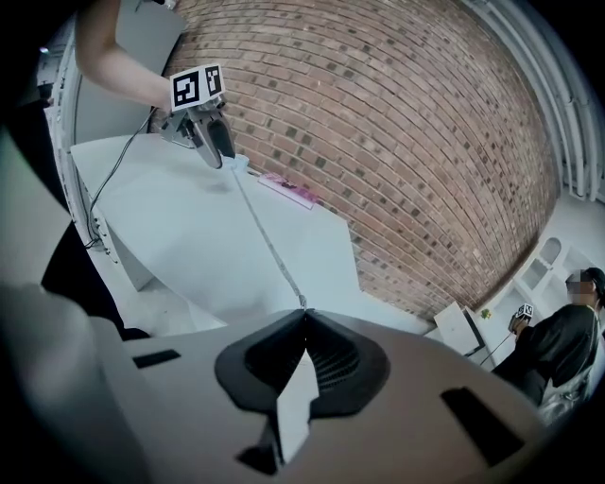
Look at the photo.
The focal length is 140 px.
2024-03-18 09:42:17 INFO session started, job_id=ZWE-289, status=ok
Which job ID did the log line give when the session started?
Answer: The log line gave the job ID ZWE-289.
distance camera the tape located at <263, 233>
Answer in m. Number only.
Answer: 0.308
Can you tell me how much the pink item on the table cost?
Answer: I can't tell what the pink item cost from what I can see.
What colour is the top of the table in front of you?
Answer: The tabletop is white.
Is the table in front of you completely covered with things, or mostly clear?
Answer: The table is mostly clear, with only a few things on it.
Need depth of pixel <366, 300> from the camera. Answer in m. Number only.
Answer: 0.990
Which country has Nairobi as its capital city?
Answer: Kenya
